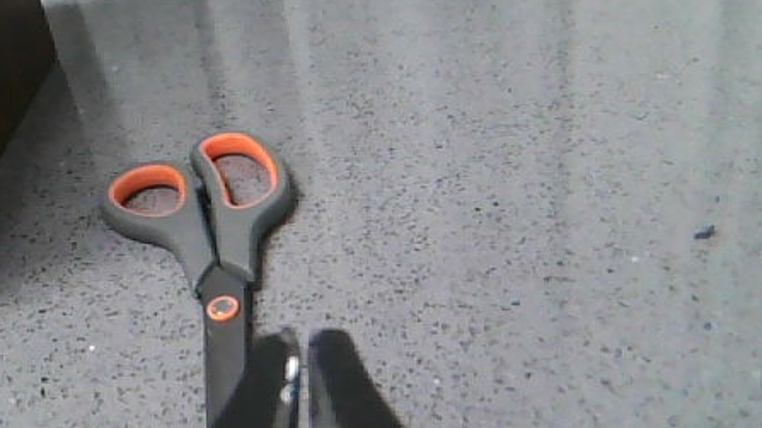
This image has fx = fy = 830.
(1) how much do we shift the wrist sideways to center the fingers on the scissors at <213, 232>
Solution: 32mm to the left
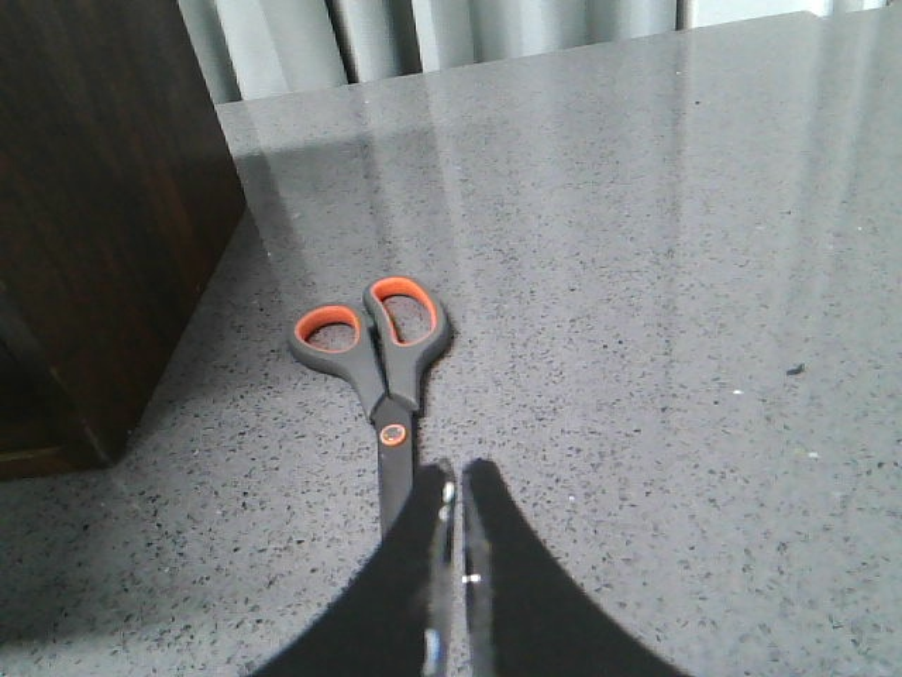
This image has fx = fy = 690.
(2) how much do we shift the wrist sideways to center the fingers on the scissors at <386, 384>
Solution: 29mm to the left
